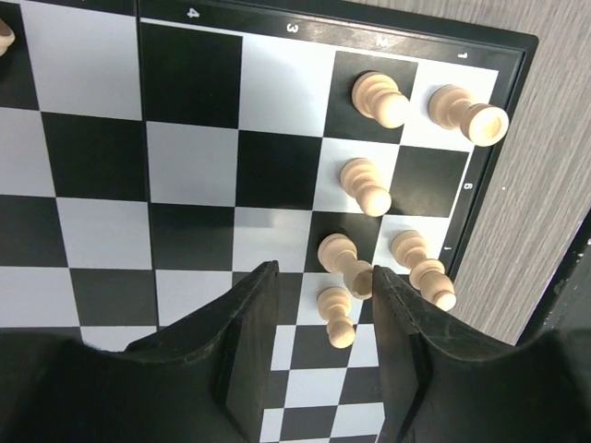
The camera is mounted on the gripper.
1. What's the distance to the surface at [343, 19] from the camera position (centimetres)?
Approximately 13.4 centimetres.
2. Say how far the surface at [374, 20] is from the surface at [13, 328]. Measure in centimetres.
Approximately 19.3 centimetres.
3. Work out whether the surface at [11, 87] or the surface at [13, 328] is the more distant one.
The surface at [13, 328].
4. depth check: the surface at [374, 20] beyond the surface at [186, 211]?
No.
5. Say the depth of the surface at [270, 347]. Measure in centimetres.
Approximately 12.7 centimetres.
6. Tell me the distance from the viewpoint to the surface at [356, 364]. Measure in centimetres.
Approximately 21.6 centimetres.
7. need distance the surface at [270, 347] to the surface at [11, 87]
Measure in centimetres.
Approximately 11.8 centimetres.
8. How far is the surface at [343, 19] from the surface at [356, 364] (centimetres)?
Approximately 16.9 centimetres.
